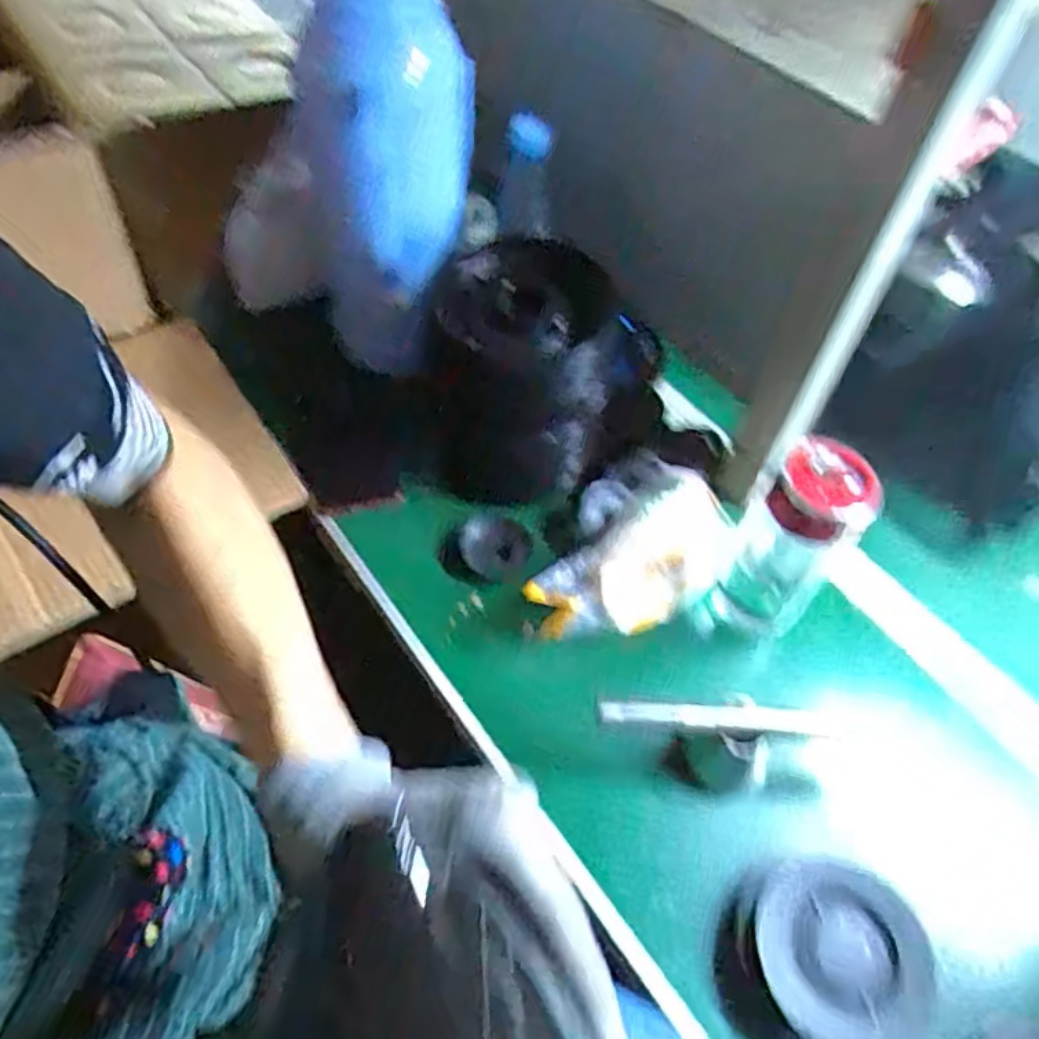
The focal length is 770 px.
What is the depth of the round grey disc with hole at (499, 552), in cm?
64.0
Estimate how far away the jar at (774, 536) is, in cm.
58.3
